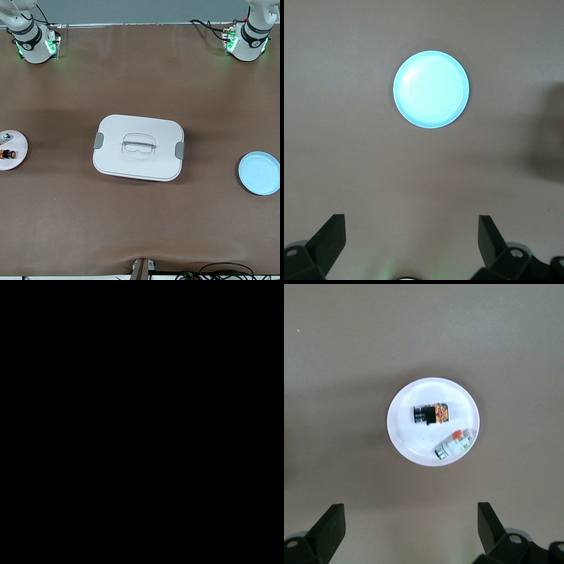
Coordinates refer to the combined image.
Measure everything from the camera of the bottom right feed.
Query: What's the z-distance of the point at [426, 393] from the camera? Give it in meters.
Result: It's 0.448 m away.
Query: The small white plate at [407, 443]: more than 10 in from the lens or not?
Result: Yes.
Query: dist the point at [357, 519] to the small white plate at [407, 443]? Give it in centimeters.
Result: I'd say 24.0 cm.
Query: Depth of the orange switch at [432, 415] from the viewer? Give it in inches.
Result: That's 17.0 in.
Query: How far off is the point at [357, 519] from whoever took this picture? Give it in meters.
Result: The point at [357, 519] sits about 0.548 m away.
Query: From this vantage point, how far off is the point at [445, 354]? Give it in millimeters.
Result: 428 mm from the camera.
